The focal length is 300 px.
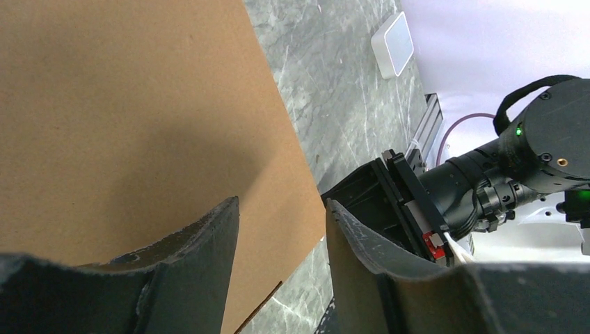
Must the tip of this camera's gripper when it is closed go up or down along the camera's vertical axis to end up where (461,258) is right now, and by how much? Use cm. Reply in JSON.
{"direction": "down", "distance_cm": 4.9}

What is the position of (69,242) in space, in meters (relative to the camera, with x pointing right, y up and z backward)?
(-0.087, -0.029, -0.116)

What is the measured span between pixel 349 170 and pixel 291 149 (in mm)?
202

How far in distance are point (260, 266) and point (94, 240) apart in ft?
0.301

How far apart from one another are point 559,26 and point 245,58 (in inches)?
22.96

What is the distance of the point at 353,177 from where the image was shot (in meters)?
0.274

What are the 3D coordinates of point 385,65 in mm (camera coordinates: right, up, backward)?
(139, 157, -455)

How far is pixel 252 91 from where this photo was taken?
7.07 inches

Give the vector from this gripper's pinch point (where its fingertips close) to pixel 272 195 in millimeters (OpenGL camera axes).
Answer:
(-8, 1, -41)

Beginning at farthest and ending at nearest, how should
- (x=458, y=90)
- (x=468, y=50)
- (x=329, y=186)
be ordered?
1. (x=458, y=90)
2. (x=468, y=50)
3. (x=329, y=186)

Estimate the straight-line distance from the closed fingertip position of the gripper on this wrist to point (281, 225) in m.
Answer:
0.051

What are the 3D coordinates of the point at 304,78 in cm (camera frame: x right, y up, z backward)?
(1.1, 9.7, -32.5)

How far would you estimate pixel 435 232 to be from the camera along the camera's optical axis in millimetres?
220

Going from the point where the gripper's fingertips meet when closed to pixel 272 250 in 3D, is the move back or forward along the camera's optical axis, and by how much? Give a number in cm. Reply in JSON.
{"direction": "forward", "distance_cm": 4.1}

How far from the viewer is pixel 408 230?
23.0cm

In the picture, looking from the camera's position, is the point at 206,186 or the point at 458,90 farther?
the point at 458,90

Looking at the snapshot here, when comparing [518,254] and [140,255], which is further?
[518,254]

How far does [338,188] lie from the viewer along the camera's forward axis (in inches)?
11.05

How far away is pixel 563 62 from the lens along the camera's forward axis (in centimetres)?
51.5

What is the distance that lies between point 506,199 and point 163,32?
0.255 meters

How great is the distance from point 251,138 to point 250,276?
82 mm

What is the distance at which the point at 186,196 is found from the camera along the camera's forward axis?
14.9cm

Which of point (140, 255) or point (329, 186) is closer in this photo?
point (140, 255)

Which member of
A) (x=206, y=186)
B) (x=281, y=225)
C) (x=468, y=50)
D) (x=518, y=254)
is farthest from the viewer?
(x=518, y=254)

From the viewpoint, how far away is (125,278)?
0.048 meters

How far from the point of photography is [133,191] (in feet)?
0.432

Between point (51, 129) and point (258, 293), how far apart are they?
0.440 feet
